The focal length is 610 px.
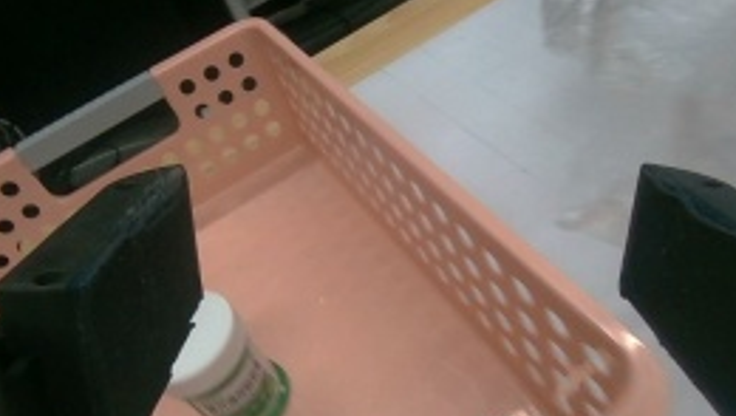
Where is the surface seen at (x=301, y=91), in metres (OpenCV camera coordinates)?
(-0.033, -0.058, 0.312)

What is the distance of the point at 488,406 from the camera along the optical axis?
22.7 cm

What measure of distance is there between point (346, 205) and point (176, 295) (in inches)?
9.30

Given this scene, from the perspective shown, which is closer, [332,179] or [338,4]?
[332,179]

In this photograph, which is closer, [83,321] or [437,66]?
[83,321]

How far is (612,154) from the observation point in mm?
303

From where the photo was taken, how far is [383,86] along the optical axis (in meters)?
0.41

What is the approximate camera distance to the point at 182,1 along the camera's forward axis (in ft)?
5.23

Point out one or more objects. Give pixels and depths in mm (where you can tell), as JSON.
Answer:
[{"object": "jar", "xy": [233, 377], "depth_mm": 226}, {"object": "basket wall", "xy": [417, 224]}]

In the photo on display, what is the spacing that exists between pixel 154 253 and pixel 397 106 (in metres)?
0.31

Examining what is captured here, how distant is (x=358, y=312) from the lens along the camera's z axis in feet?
0.91

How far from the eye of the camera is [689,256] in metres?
0.09

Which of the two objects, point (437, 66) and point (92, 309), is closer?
point (92, 309)

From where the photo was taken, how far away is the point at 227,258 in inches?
13.06

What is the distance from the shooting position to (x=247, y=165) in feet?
1.20

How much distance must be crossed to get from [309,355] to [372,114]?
10.9 cm

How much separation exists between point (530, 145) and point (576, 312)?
7.27 inches

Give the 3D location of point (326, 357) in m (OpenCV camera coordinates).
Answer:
(-0.018, 0.066, 0.265)
